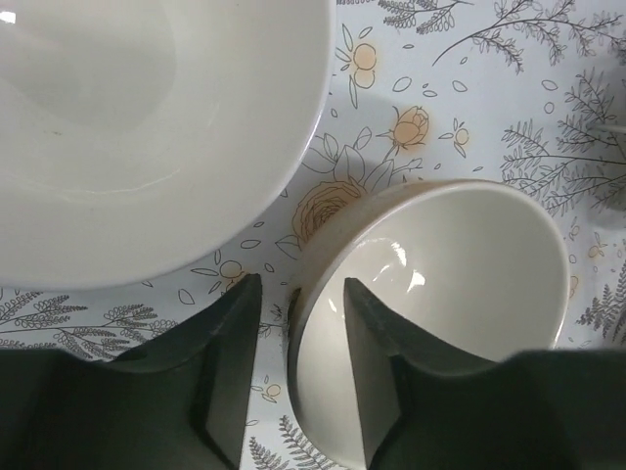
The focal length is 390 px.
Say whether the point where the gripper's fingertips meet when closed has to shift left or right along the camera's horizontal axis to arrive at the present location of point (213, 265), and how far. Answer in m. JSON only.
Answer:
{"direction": "left", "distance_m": 0.038}

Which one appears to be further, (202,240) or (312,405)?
(312,405)

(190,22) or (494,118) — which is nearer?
(190,22)

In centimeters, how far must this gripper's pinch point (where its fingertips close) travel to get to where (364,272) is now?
5.0

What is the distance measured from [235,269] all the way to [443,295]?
104 mm

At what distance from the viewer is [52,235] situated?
98mm

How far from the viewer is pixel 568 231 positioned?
231 mm

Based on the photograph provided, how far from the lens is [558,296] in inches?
5.88

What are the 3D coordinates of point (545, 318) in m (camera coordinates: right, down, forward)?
(0.098, 0.033, 0.155)

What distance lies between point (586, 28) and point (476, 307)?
151 millimetres

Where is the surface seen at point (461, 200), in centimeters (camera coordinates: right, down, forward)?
(5.8, -1.4, 14.1)

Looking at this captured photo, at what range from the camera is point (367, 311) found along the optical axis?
0.103m

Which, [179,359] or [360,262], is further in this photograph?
[360,262]

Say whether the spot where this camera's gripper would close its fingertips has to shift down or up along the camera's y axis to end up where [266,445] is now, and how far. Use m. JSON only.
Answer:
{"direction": "down", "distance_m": 0.094}

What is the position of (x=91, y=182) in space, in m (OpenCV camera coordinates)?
(-0.069, -0.018, 0.122)

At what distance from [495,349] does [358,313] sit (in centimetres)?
10.0

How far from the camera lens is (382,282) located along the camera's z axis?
7.69 inches

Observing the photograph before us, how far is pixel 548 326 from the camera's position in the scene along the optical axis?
155 mm

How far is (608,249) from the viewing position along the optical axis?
0.249m

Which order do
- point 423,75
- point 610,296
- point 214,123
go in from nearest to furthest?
point 214,123 → point 423,75 → point 610,296

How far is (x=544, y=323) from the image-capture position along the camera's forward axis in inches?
6.12

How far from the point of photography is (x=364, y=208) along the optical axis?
13.2 cm

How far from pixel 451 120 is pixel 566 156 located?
0.273 ft

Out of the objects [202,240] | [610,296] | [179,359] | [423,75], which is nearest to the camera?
[179,359]

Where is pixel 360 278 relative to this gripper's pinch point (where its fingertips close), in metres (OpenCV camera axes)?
(0.029, 0.002, 0.040)

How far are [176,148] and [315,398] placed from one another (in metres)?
0.105
